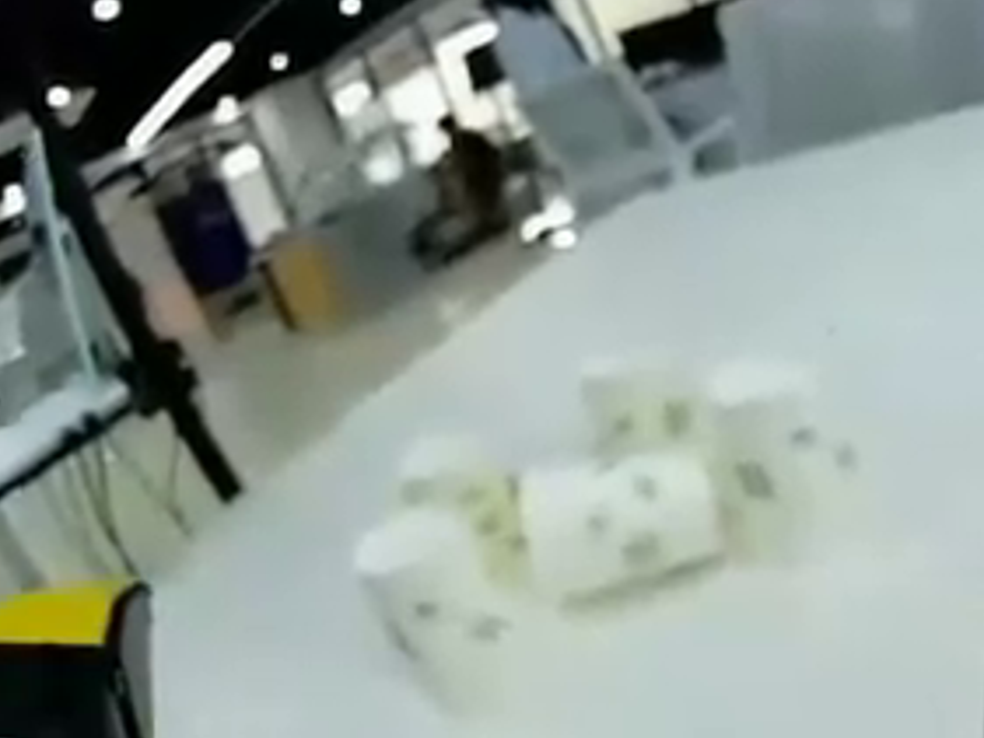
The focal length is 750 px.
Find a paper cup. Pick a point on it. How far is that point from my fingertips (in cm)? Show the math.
Where the fingertips would meet: pixel (626, 575), depth ≈ 12.8 cm
Paper cup: pixel (621, 522), depth ≈ 30.6 cm
Forward = object depth - fingertip depth = 30.6 - 12.8 = 17.8 cm
Right of the fingertips ≈ 1.3 cm
Down from the fingertips ≈ 5.2 cm
Total distance = sqrt(forward^2 + right^2 + down^2) = sqrt(17.8^2 + 1.3^2 + 5.2^2) = 18.6 cm
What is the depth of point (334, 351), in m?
4.642
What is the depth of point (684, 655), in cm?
27.2
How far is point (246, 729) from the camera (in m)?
0.312
